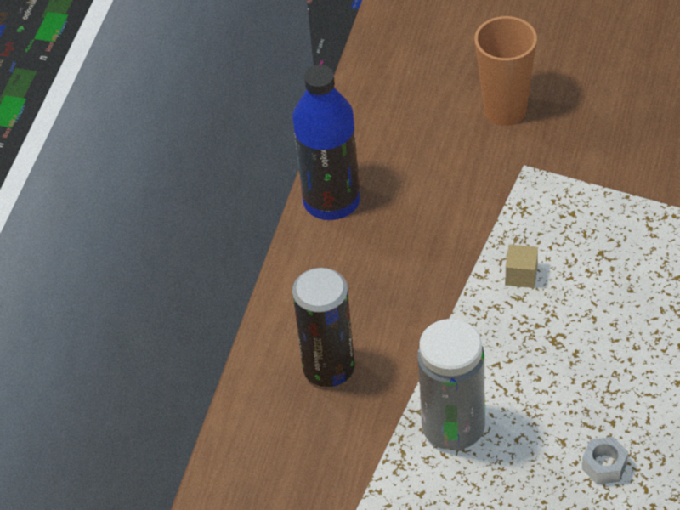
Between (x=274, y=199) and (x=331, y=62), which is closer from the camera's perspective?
(x=274, y=199)

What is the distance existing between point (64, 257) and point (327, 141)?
315 mm

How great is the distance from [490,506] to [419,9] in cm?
68.1

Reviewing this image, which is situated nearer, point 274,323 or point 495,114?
point 274,323

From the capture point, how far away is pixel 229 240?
2.75m

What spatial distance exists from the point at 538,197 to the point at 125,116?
47.2 centimetres

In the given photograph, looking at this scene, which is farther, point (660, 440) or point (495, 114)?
point (495, 114)

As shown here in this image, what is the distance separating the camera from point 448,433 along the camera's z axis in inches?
75.66

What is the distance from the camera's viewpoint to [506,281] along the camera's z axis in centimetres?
206.8

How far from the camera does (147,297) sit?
2437mm

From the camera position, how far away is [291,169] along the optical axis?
3.02 metres

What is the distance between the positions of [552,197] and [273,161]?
0.83 metres

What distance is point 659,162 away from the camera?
2169 mm

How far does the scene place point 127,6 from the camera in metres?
2.19

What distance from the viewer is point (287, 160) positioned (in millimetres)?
2990

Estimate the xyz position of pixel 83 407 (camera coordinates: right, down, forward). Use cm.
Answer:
(-29.1, 17.3, 227.6)

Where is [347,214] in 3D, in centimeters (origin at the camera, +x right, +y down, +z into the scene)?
(0.8, -4.3, 214.7)
